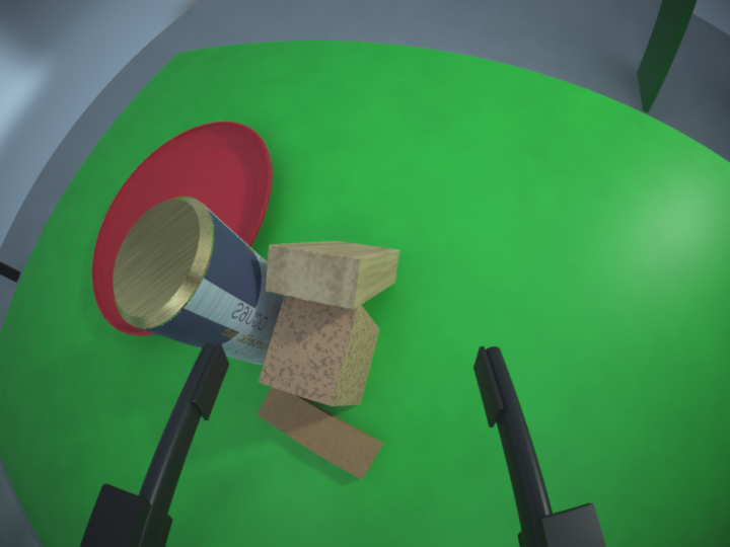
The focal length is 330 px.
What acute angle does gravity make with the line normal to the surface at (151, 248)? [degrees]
0
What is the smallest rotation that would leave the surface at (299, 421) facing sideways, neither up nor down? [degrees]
90
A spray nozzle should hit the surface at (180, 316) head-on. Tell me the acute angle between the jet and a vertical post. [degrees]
89
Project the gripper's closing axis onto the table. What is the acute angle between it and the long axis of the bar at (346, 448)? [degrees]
27
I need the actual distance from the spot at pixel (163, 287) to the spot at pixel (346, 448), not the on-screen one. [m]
0.143
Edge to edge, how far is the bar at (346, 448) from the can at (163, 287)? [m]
0.013
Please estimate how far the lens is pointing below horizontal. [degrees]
65
